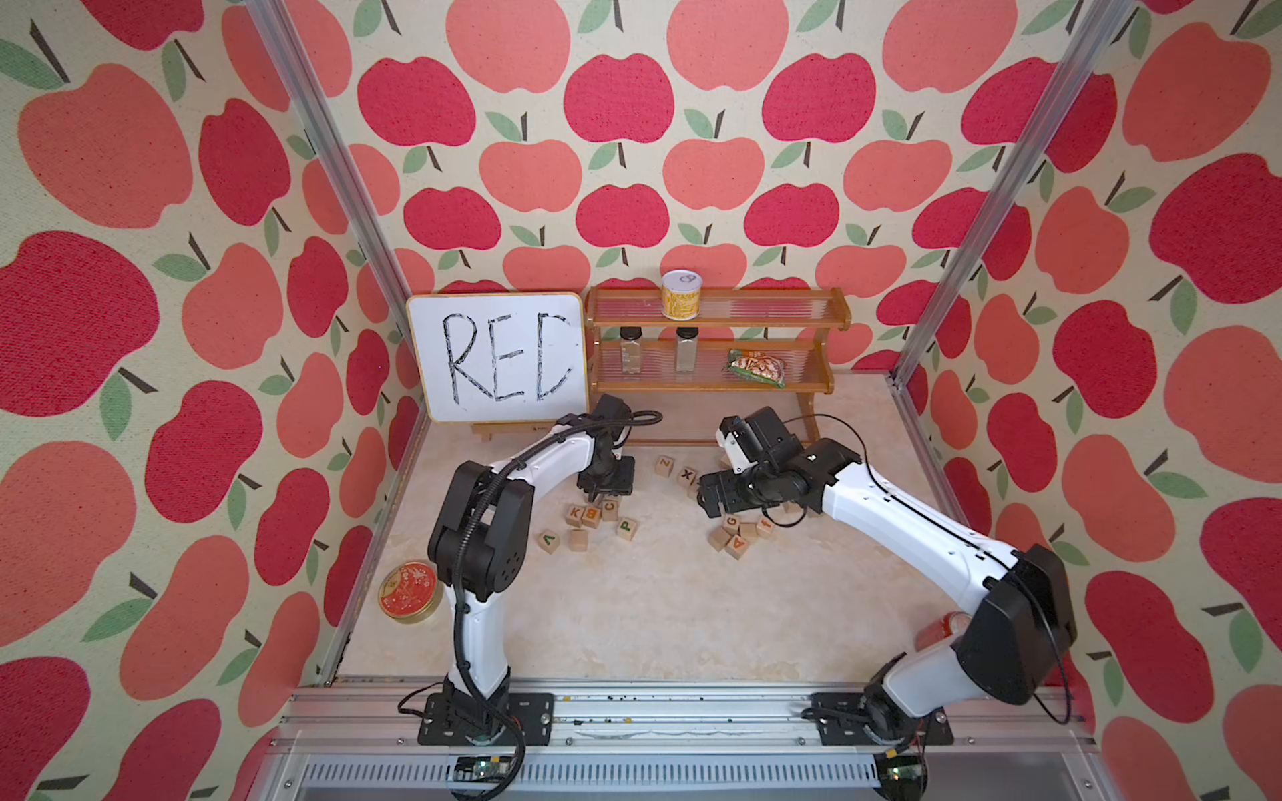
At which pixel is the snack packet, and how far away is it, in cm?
(770, 368), 95.4 cm
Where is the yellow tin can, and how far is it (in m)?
(682, 292), 0.877 m
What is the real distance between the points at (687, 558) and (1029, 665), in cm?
56.0
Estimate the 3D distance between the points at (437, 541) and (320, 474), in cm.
44.1
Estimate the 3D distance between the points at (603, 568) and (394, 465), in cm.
54.0
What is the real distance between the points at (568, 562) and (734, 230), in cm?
73.4
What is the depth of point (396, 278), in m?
1.037
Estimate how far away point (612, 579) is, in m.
0.900
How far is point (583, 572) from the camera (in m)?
0.912
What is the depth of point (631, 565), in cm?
91.8
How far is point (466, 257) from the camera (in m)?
1.029
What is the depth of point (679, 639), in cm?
83.6
